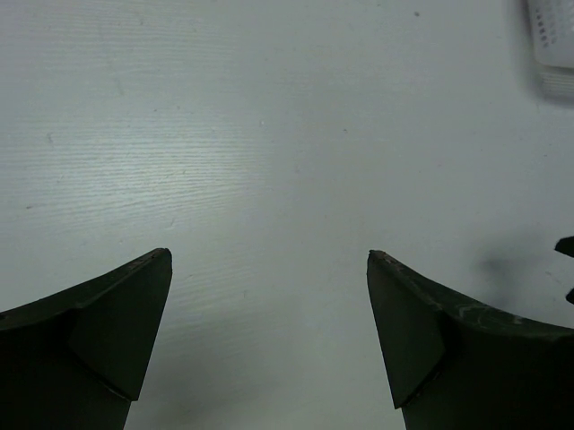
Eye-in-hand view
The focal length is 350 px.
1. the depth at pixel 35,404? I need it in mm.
Estimated at 71 mm.
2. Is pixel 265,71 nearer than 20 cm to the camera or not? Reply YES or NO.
NO
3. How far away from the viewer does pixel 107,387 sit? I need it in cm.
I'd say 9.7 cm.
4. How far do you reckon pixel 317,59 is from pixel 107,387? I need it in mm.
The distance is about 338 mm.
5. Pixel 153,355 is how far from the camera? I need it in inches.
The camera is 10.6 in from pixel 153,355.
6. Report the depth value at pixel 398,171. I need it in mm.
I'd estimate 378 mm.
